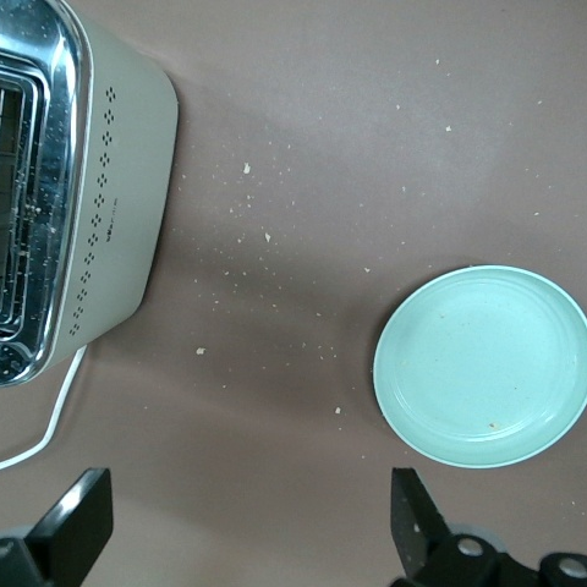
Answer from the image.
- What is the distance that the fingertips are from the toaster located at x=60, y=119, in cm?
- Approximately 21.9 cm.
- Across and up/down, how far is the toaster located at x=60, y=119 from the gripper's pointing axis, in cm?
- Left: 11.3 cm and up: 15.2 cm.
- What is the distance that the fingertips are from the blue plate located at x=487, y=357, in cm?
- Approximately 35.0 cm.
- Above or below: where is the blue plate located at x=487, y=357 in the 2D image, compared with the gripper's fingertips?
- Above.
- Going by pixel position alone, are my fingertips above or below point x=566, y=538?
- Above.
